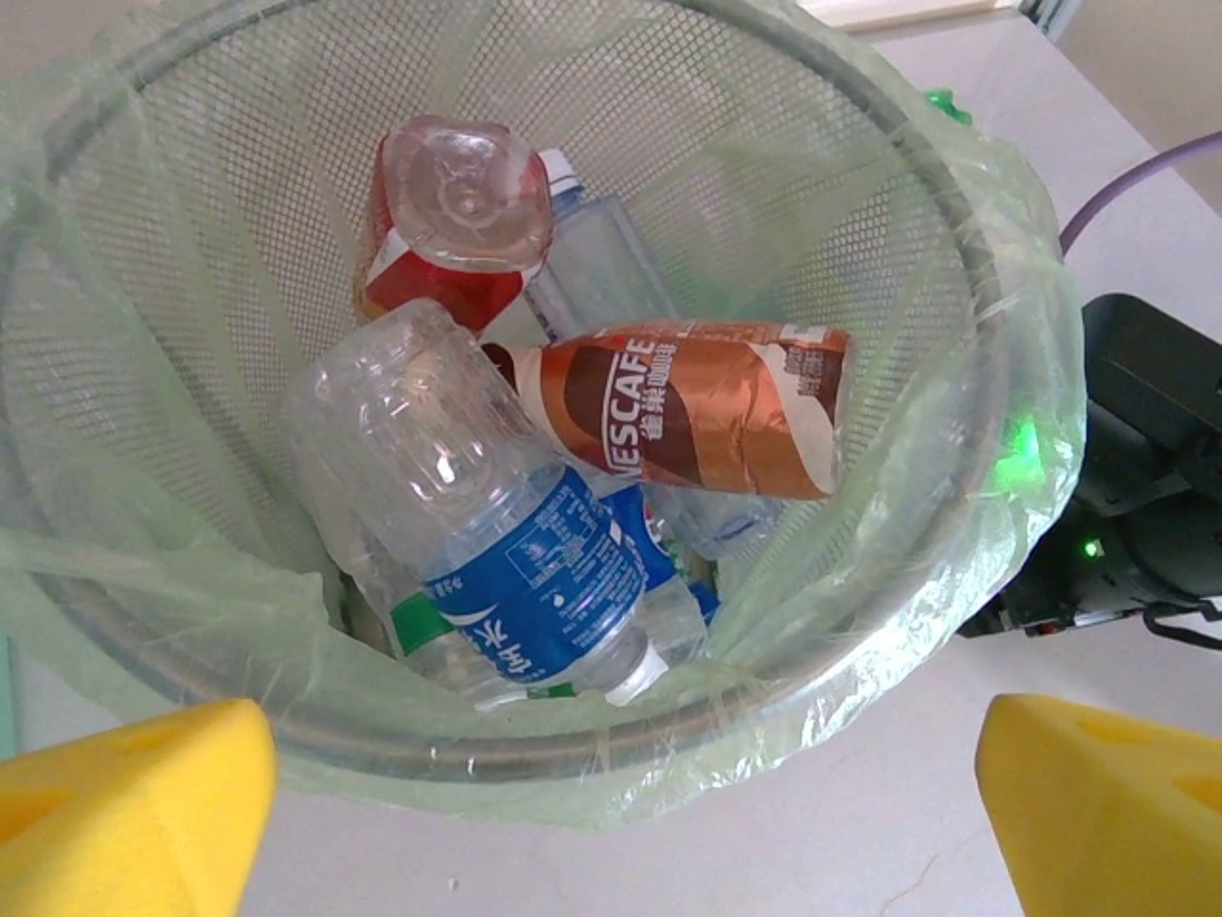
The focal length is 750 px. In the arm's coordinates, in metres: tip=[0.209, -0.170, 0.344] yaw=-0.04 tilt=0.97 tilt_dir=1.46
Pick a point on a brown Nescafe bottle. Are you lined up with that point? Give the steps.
Brown Nescafe bottle: at (688, 407)
Spot straight below the gripper: (596, 783)
Error right in the picture: about 0.031 m
Error up in the picture: about 0.115 m
Picture right, in the arm's axes = (cos(yaw), sin(yaw)) = (cos(-0.04), sin(-0.04)) = (0.999, -0.040)
Picture up, in the arm's axes = (-sin(yaw), cos(yaw)) = (0.040, 0.999)
Move = error right * picture right + error up * picture up = 0.031 * (0.999, -0.040) + 0.115 * (0.040, 0.999) = (0.036, 0.114) m
New position = tip + move = (0.209, -0.170) + (0.036, 0.114) = (0.245, -0.056) m
Distance to move = sqrt(0.036^2 + 0.114^2) = 0.120 m
Lined up (within 0.02 m)? 0.120 >= 0.02, so no
